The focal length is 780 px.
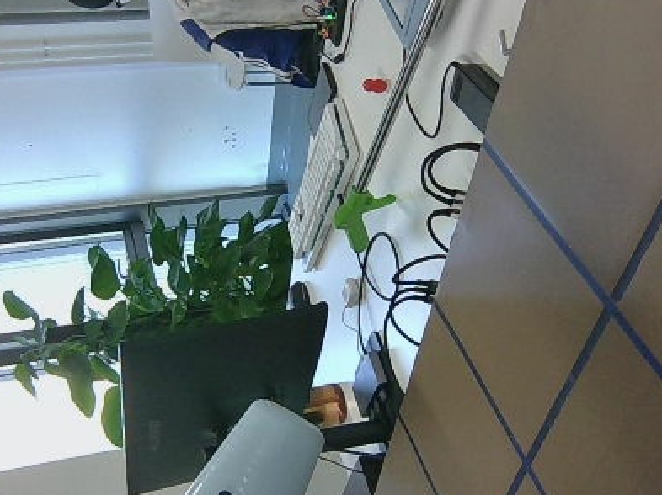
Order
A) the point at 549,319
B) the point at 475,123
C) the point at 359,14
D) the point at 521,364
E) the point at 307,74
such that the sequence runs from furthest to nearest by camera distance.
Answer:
the point at 307,74 > the point at 359,14 > the point at 475,123 > the point at 521,364 > the point at 549,319

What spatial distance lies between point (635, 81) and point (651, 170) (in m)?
0.068

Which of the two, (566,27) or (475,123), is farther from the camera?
(475,123)

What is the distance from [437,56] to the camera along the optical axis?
1.029 m

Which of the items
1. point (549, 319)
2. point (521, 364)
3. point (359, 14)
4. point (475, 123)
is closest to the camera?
point (549, 319)

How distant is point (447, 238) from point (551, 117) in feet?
1.159

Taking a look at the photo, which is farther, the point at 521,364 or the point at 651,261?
the point at 521,364

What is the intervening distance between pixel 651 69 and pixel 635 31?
0.106ft

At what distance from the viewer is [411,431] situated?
1097mm

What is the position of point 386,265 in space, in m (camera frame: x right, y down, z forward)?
(0.090, 0.029, 1.276)

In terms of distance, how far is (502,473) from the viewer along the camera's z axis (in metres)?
0.867

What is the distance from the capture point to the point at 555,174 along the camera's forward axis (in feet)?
2.314

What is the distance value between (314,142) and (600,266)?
910mm

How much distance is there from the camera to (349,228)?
1178mm

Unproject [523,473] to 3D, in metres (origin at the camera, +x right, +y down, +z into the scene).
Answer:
(0.200, 0.237, 0.825)

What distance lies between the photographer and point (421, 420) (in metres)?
1.053

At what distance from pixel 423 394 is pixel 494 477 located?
0.180 metres

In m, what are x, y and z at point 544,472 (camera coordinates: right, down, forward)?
(0.212, 0.223, 0.785)

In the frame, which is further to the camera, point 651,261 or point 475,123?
point 475,123

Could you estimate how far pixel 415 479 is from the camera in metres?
1.106

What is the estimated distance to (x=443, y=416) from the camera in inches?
38.96

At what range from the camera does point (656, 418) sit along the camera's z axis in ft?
2.043

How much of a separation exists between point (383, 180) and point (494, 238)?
43.7cm
